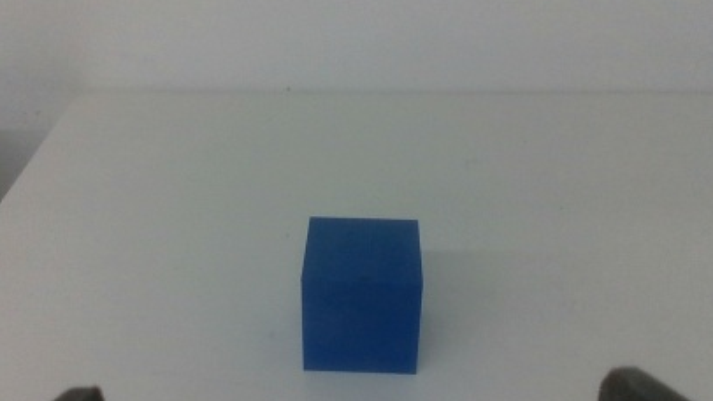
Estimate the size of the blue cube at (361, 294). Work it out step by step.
Real size ~ 6.8 cm
Opposite edges: (359, 369), (364, 218)
Size in pixels = sqrt((364 - 359)**2 + (369 - 218)**2) = 151 px
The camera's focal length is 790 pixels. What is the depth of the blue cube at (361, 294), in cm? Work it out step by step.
Distance from the camera = focal length * real size / size in pixels = 790 * 6.8 / 151 = 35.6 cm
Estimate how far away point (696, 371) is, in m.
0.35
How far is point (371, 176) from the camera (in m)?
0.51
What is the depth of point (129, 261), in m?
0.43
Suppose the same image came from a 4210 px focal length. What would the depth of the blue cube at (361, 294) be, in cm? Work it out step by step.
Distance from the camera = focal length * real size / size in pixels = 4210 * 6.8 / 151 = 189.6 cm
